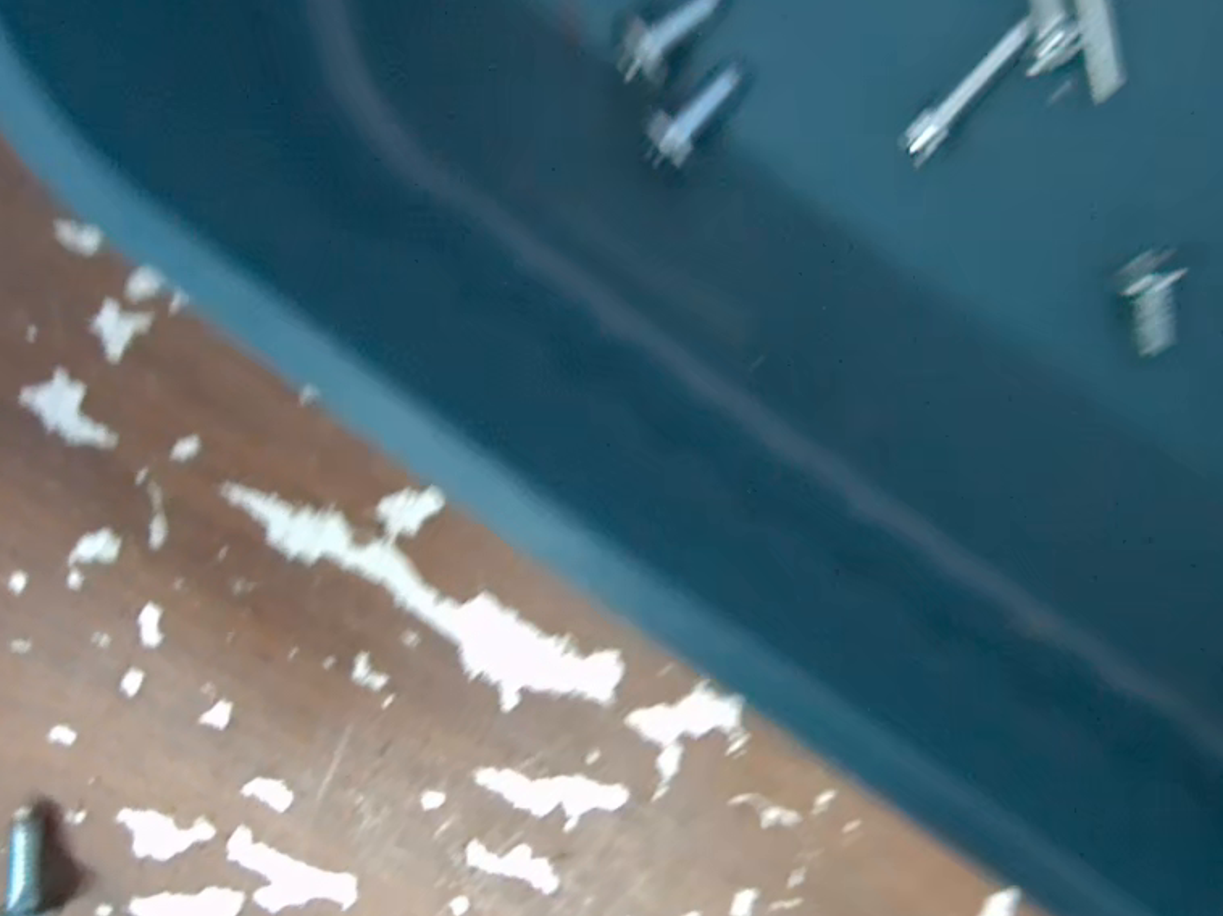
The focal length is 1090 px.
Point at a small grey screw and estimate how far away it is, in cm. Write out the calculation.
Pixel: (672, 133)
Edges: (655, 158), (724, 63)
Size in pixels = √((724 − 655)² + (158 − 63)²) = 117 px
True size ≈ 1.7 cm
Depth = focal length × true size ÷ size in pixels = 1090 × 1.7 ÷ 117 = 15.8 cm
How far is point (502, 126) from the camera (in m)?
0.165
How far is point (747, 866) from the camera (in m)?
0.178
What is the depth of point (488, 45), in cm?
16.4
